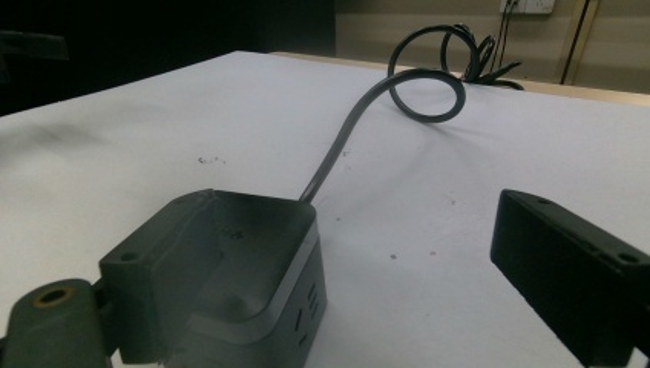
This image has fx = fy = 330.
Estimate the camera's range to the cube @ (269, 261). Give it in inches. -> Roughly 4.5 in
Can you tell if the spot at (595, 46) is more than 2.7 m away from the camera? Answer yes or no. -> No
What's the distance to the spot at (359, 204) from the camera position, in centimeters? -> Roughly 23.0 cm
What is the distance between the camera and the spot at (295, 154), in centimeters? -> Roughly 29.9 cm
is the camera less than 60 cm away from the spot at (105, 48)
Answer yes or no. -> No
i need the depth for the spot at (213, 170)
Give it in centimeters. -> Roughly 28.5 cm
